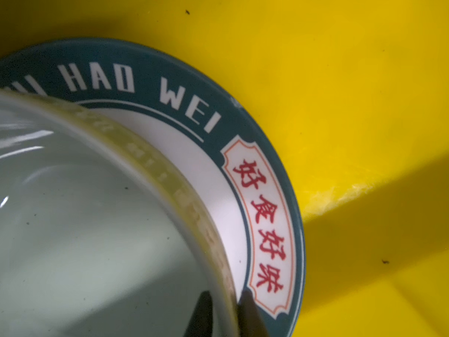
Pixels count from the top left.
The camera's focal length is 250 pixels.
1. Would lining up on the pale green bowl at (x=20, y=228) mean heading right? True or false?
False.
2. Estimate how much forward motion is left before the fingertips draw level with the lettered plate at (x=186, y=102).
0.055 m forward.
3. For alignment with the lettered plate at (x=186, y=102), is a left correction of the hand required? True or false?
True.
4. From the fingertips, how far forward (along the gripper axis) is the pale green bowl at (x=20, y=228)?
0.037 m along the approach axis.
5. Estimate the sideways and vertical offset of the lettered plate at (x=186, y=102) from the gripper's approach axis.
It's 0.015 m left and 0.059 m up in the gripper's frame.
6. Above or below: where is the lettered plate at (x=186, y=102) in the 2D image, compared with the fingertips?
In the 2D image, the lettered plate at (x=186, y=102) is above the fingertips.
